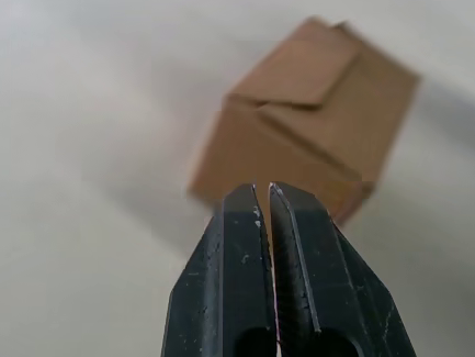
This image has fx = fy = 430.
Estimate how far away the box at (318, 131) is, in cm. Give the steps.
Actual span ~ 6.6 cm
Endpoints: (229, 93), (386, 160)
Span in the image = sqrt((386 - 229)**2 + (160 - 93)**2) = 171 px
Depth = focal length * actual span / span in the image = 430 * 6.6 / 171 = 16.6 cm
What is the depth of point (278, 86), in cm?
17.3
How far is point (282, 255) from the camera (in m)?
0.074
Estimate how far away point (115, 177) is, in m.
0.192
